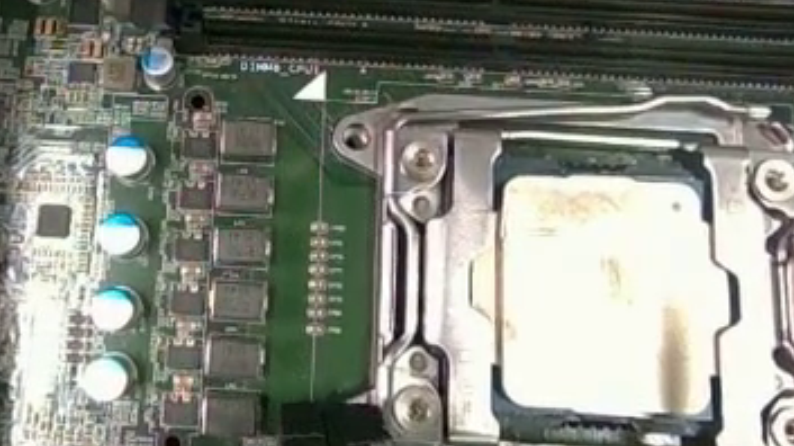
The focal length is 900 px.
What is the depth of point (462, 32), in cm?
18.4
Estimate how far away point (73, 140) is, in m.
0.180
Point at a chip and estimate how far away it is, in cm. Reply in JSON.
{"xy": [237, 300], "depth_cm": 16.6}
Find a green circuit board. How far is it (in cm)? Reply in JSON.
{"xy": [16, 104], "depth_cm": 18.2}
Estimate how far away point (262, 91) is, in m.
0.183
